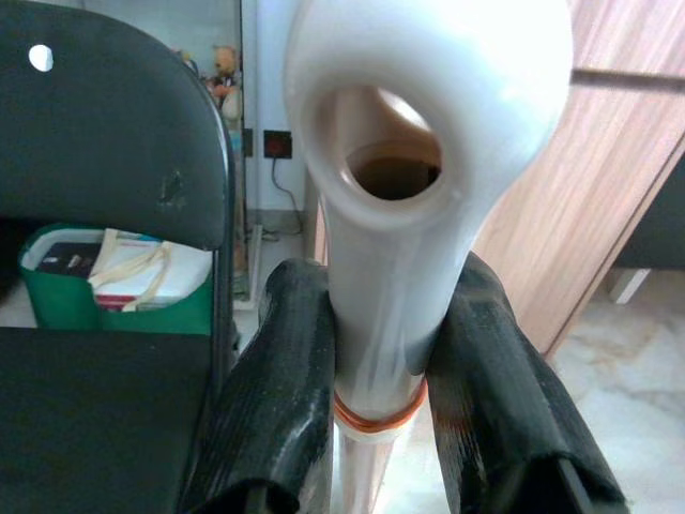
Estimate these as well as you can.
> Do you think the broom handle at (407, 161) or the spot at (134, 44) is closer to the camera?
The broom handle at (407, 161) is closer.
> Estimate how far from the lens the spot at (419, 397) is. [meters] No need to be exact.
0.09 meters from the camera.
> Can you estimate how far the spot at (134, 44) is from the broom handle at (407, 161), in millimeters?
About 373 millimeters apart.
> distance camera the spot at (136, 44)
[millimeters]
The camera is 353 millimeters from the spot at (136, 44).
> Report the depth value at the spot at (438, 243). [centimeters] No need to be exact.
The depth is 6 centimeters.
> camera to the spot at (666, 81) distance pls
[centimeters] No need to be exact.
I'd estimate 61 centimeters.
